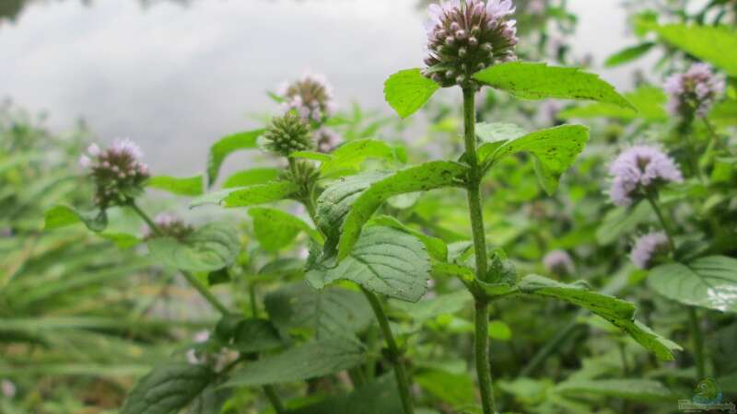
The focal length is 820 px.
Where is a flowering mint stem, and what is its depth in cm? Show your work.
Location: (183, 272)
Edges: (130, 201), (224, 315)
Size in pixels = sqrt((224 - 130)^2 + (315 - 201)^2) = 148 px
Physical size: about 5.0 cm
Distance from the camera = focal length * physical size / size in pixels = 820 * 5.0 / 148 = 27.7 cm
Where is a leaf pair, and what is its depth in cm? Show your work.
Location: (509, 82)
Edges: (384, 87), (611, 86)
Size in pixels = sqrt((611 - 384)^2 + (87 - 86)^2) = 227 px
Physical size: about 5.3 cm
Distance from the camera = focal length * physical size / size in pixels = 820 * 5.3 / 227 = 19.1 cm
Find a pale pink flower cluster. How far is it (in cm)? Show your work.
Location: (640, 173)
Edges: (609, 189), (672, 158)
Size in pixels = sqrt((672 - 609)^2 + (189 - 158)^2) = 70 px
Physical size: about 2.4 cm
Distance from the camera = focal length * physical size / size in pixels = 820 * 2.4 / 70 = 28.1 cm
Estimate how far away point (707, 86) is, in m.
0.302
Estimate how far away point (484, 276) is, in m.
0.212
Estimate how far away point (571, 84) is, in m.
0.188
